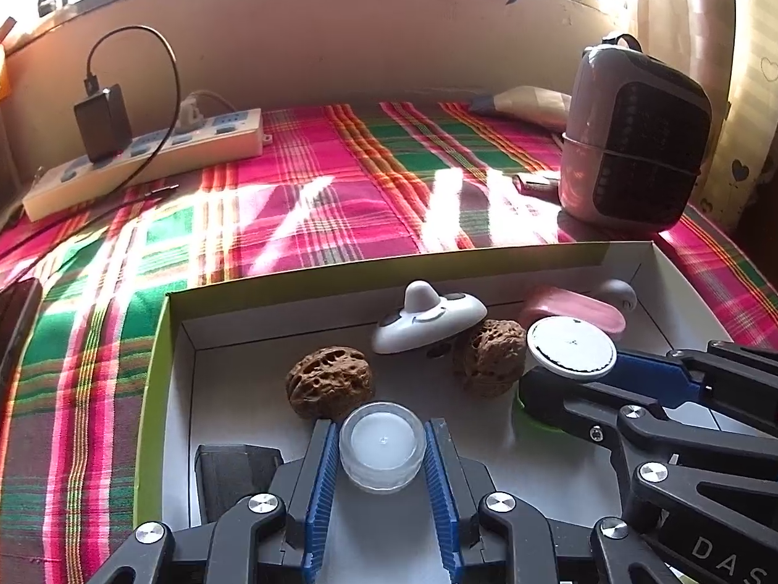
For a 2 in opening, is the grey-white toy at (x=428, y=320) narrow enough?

Yes

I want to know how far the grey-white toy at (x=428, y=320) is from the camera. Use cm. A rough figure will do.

Around 13 cm

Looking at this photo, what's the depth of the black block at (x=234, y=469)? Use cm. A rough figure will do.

Around 10 cm

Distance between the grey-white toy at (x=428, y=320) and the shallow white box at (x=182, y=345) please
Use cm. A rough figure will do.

Around 10 cm

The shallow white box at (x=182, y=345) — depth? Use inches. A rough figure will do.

Around 5 in

